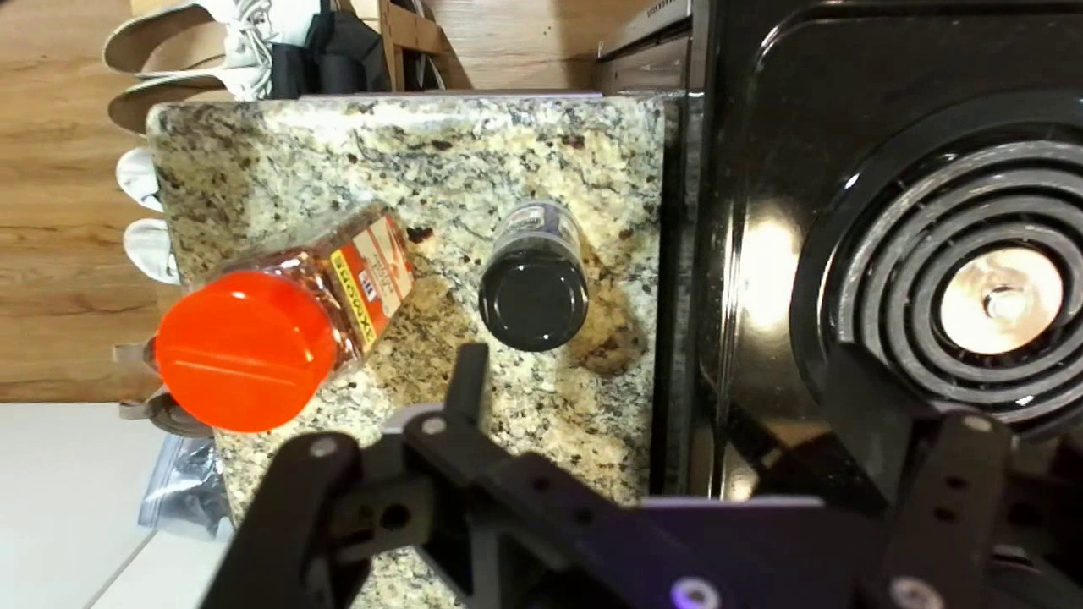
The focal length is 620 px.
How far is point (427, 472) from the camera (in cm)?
10.8
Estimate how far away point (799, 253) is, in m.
0.294
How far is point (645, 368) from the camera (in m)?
0.374
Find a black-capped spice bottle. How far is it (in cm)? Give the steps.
Position in the image: (532, 288)
Edge pixels: (481, 276), (585, 276)
Span in the image = 585 - 481 = 104 px
Real span ≈ 4.0 cm
Distance = focal length × real span / span in the image = 620 × 4.0 / 104 = 23.8 cm
